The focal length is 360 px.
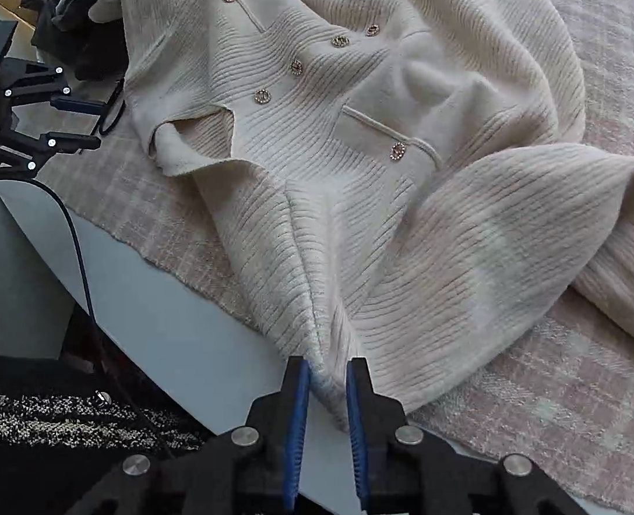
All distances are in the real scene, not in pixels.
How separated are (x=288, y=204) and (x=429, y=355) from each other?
9.4cm

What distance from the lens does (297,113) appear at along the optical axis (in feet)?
0.68

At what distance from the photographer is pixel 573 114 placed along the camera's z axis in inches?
5.72

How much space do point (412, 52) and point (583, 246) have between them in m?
0.14

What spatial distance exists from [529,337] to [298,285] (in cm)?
10.9

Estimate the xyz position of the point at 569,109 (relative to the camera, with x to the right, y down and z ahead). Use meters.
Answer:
(0.136, -0.082, 0.147)

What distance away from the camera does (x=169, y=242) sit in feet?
0.75

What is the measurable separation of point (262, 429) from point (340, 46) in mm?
217

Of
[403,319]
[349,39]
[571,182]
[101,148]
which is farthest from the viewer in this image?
[101,148]

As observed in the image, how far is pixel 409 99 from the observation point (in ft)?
0.59

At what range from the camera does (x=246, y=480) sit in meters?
0.06

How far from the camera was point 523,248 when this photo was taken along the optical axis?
0.13 m

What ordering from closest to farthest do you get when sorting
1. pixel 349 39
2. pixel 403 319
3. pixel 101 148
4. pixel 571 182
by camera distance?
pixel 571 182 < pixel 403 319 < pixel 349 39 < pixel 101 148

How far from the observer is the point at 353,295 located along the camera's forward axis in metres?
0.16

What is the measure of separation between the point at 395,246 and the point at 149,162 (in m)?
0.20

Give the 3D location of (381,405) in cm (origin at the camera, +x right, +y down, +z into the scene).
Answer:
(1.7, 3.8, 8.5)

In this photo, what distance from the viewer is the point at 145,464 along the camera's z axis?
0.06 metres

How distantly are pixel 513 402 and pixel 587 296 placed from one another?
0.06 meters

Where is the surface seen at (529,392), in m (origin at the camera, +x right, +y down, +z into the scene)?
(0.098, 0.061, 0.135)

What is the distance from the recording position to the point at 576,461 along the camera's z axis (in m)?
0.12

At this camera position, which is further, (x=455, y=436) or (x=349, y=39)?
(x=349, y=39)

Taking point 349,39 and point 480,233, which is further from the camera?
point 349,39
